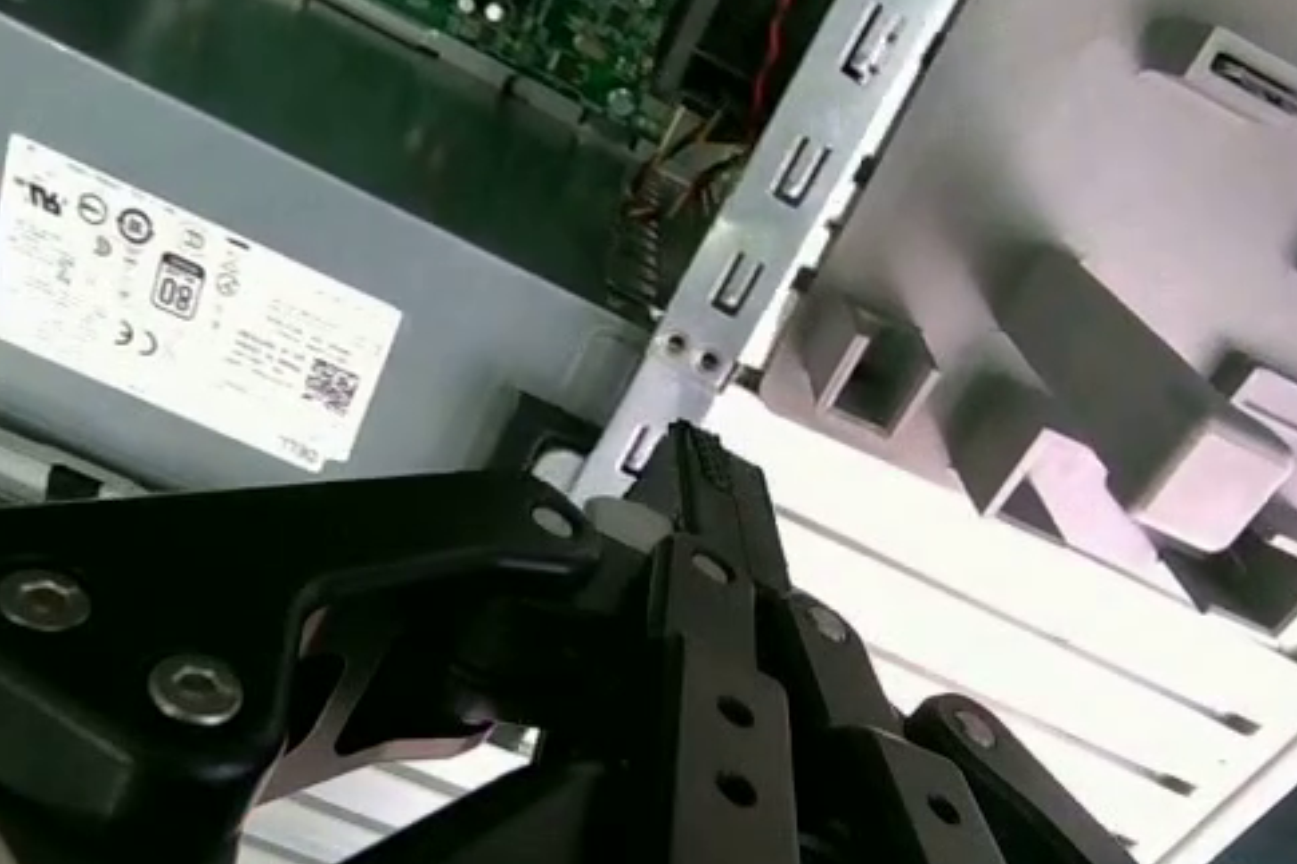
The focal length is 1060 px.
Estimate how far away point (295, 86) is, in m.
0.231
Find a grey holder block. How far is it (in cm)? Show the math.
Position in the image: (1194, 466)
Edge pixels: (1092, 448), (1175, 354)
Span in pixels = sqrt((1175 - 1092)^2 + (448 - 354)^2) = 125 px
Real span: about 3.0 cm
Depth = focal length * real span / span in pixels = 1060 * 3.0 / 125 = 25.4 cm
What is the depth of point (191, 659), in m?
0.078
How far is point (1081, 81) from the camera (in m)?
0.317
